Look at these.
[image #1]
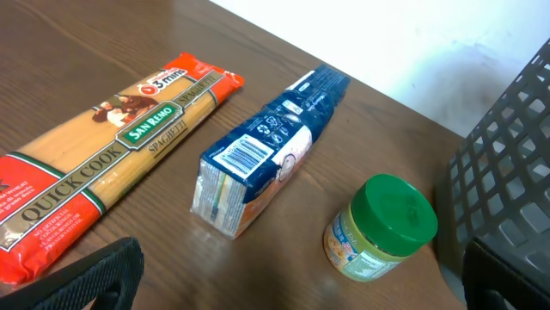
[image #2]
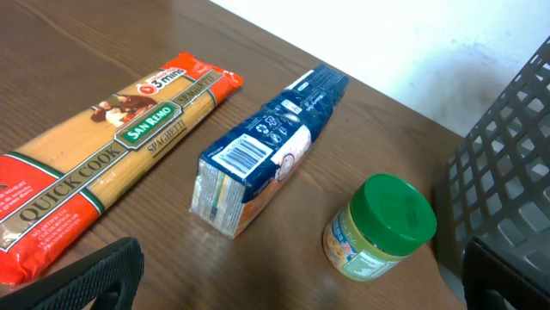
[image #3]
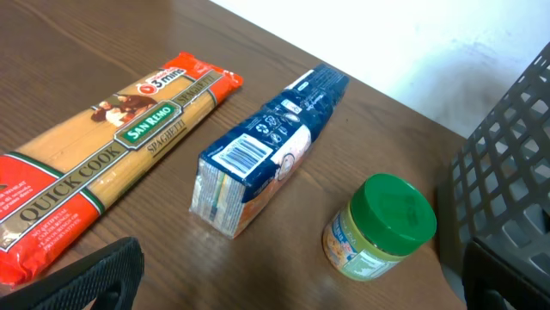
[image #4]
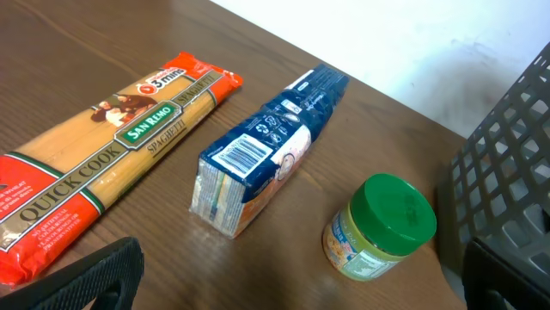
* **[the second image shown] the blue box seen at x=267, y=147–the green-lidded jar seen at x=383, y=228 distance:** 0.112m
